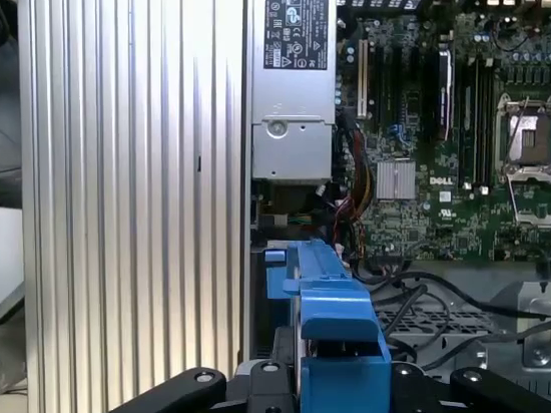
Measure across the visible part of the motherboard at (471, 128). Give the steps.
True size: about 28.2 cm
Edges: (471, 13), (471, 260)
Size in the image = 260 - 13 = 247 px
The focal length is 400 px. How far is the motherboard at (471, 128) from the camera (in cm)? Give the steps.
Depth = focal length * true size / size in the image = 400 * 28.2 / 247 = 45.7 cm
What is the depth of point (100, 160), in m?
0.480
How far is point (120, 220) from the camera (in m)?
0.479
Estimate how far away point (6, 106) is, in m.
0.602
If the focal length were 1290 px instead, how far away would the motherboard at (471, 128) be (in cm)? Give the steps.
Depth = focal length * true size / size in the image = 1290 * 28.2 / 247 = 147.3 cm
